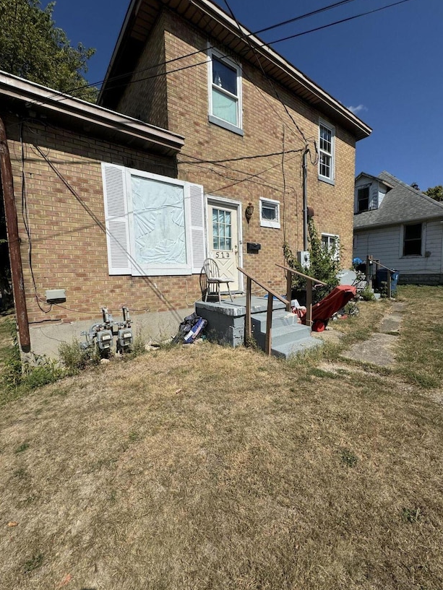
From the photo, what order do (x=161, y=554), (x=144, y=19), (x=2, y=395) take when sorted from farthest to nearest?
(x=144, y=19)
(x=2, y=395)
(x=161, y=554)

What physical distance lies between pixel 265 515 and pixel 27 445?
2.24 m

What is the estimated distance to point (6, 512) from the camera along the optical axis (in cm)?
184

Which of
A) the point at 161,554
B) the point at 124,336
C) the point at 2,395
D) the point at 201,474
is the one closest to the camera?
the point at 161,554

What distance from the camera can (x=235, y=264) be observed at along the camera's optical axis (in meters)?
6.72

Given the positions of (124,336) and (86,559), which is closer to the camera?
(86,559)

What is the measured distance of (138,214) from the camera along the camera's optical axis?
509 centimetres

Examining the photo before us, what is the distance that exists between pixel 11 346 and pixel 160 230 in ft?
14.1

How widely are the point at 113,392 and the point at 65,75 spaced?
53.3 feet

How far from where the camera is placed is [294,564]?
1401 millimetres

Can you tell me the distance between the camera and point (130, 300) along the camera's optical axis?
5.07 meters

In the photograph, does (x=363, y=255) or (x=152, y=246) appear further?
(x=363, y=255)

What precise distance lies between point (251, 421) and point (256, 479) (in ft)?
2.41

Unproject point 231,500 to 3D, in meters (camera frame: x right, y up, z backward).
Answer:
(0.07, -1.39, -1.79)

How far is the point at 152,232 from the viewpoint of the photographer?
5270 millimetres

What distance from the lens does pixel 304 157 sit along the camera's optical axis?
8308mm

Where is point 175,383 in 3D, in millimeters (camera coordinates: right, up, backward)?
(-606, -1191, -3592)

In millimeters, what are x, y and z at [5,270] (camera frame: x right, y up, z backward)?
(-11142, 1252, -14064)

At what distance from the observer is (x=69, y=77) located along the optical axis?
1335cm

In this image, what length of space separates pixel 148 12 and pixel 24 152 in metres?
4.18

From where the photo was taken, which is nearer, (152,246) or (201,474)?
(201,474)

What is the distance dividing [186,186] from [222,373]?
3.93 m

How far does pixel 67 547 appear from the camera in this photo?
5.14ft
